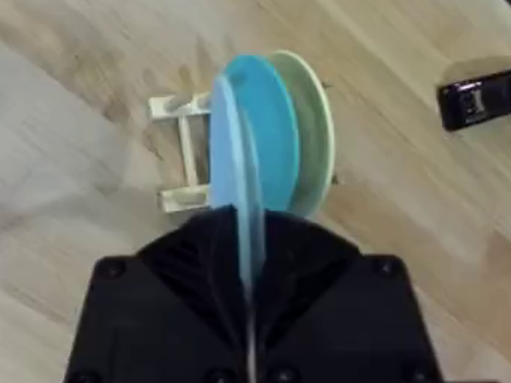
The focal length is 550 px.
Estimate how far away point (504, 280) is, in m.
0.515
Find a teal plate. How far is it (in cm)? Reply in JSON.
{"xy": [262, 97], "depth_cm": 33.7}
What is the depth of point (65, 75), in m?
0.384
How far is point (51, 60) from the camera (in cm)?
38.1
